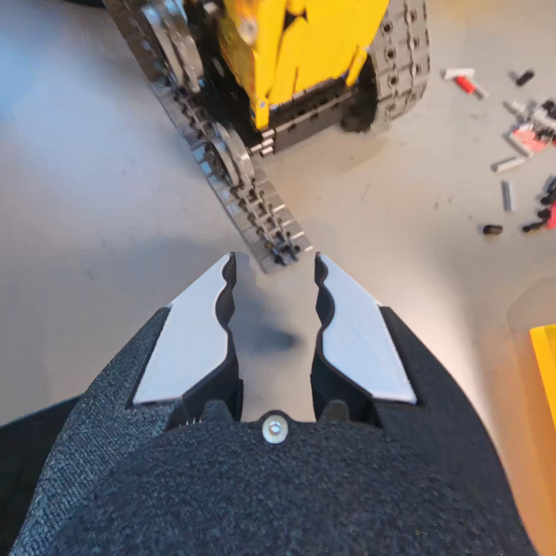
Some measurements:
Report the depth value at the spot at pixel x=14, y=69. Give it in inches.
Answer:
6.9 in
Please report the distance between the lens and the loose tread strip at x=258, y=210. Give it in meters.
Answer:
0.168 m
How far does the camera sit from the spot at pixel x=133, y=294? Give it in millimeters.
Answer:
160 mm
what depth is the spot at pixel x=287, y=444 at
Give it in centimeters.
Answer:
5.0 cm
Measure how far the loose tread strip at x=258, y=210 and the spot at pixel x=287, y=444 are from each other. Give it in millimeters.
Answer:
146 mm
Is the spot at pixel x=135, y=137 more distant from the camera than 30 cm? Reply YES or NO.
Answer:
NO
